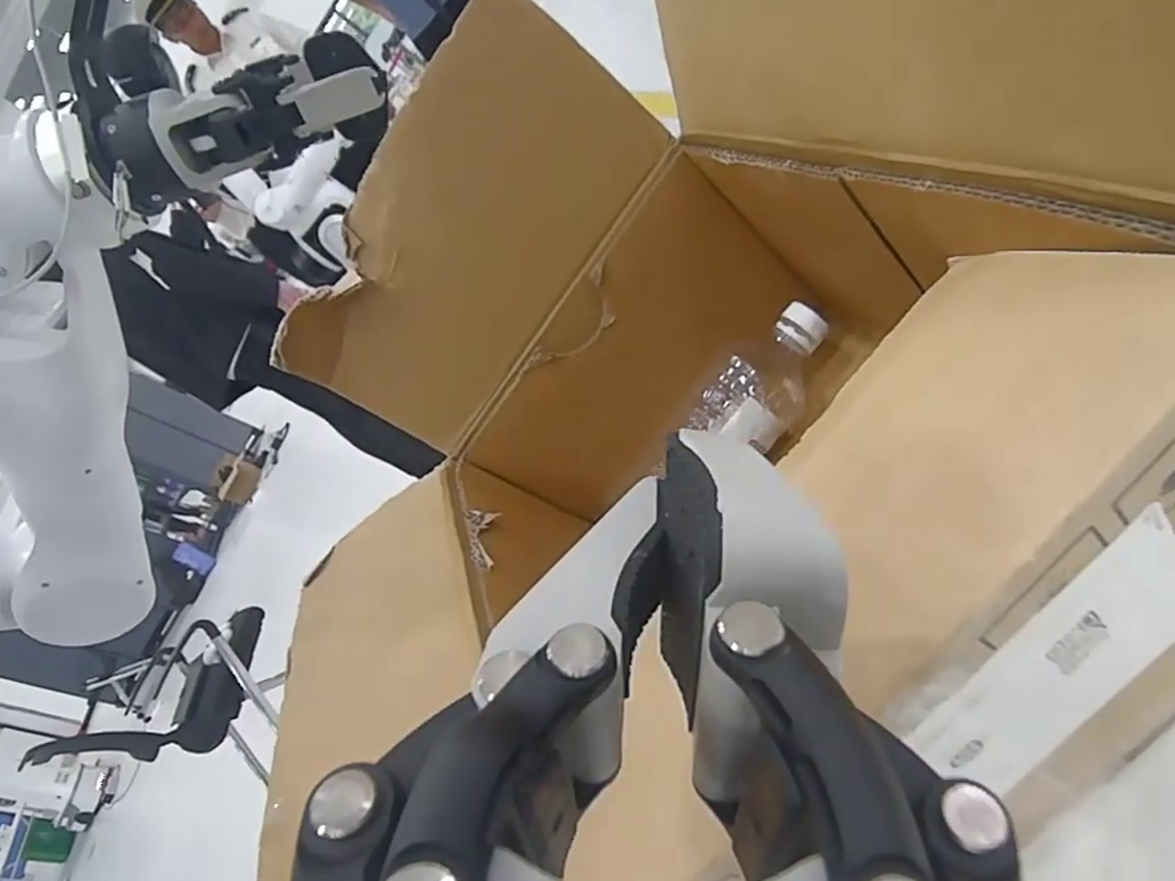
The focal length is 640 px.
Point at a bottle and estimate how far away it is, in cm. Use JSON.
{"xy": [753, 397], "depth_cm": 41.4}
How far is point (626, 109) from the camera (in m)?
0.337
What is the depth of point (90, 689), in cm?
394.4
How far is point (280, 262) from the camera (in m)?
1.977
